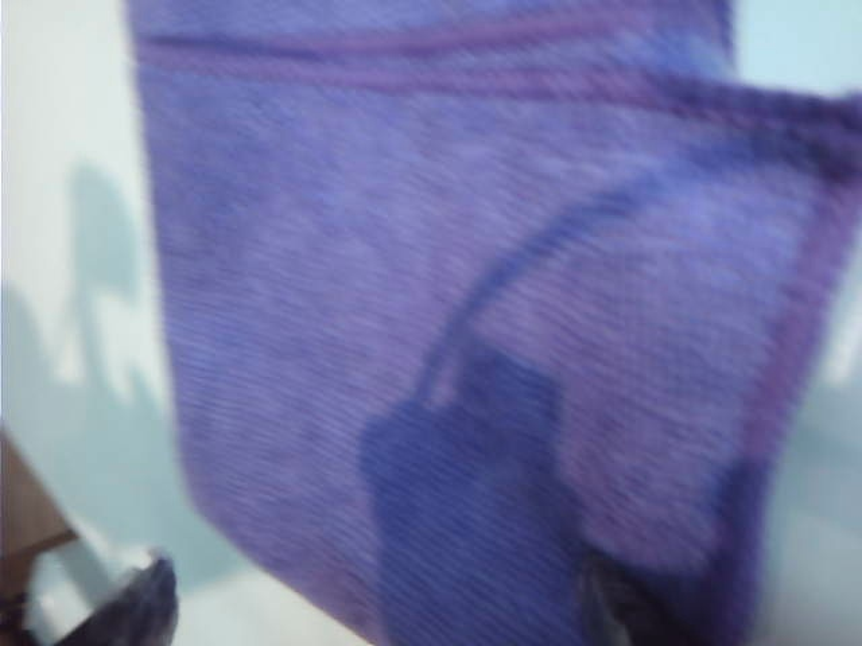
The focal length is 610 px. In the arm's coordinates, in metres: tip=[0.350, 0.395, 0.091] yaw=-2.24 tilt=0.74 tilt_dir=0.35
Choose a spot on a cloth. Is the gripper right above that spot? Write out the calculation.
Cloth: pixel (458, 269)
Where the gripper would land: (513, 476)
Gap right in the picture ~ -0.015 m
Gap up in the picture ~ 0.042 m
Picture right, in the arm's axes = (cos(yaw), sin(yaw)) = (cos(-2.24), sin(-2.24)) = (-0.620, -0.784)
Picture up, in the arm's axes = (-sin(yaw), cos(yaw)) = (0.784, -0.620)
Move = gap right * picture right + gap up * picture up = -0.015 * (-0.620, -0.784) + 0.042 * (0.784, -0.620) = (0.042, -0.014) m
Target = tip + move = (0.350, 0.395) + (0.042, -0.014) = (0.392, 0.381) m
Length of the move = sqrt(0.042**2 + (-0.014)**2) = 0.044 m
Lined up (within 0.02 m)? 0.044 >= 0.02, so no
